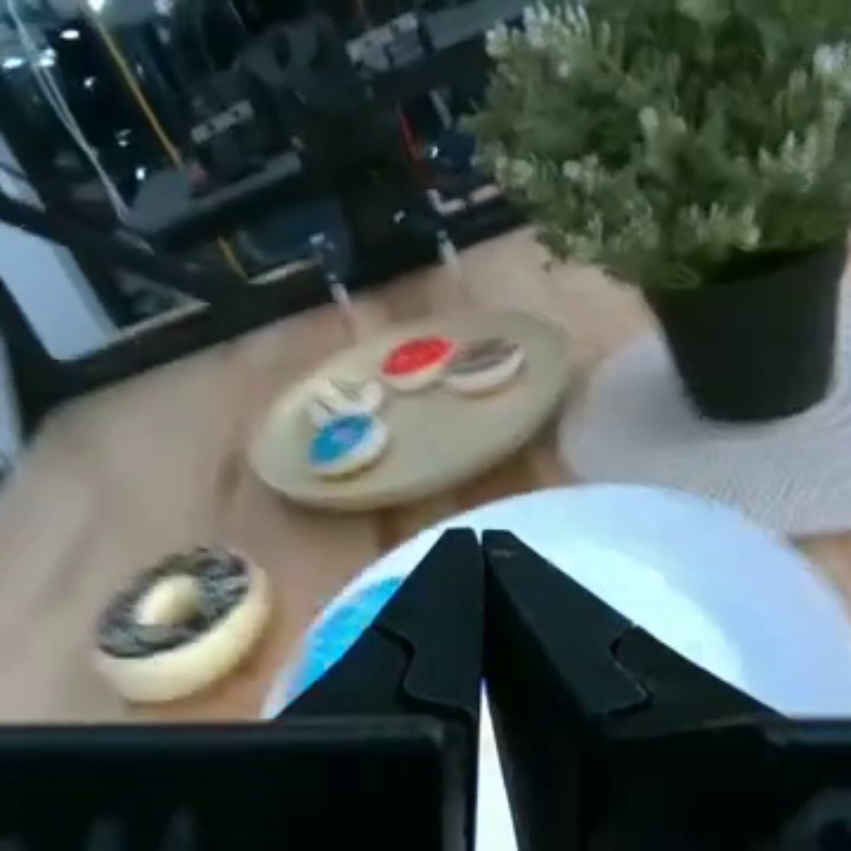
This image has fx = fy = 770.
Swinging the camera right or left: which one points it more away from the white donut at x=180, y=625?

Right

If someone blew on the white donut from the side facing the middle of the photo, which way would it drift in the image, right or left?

Left

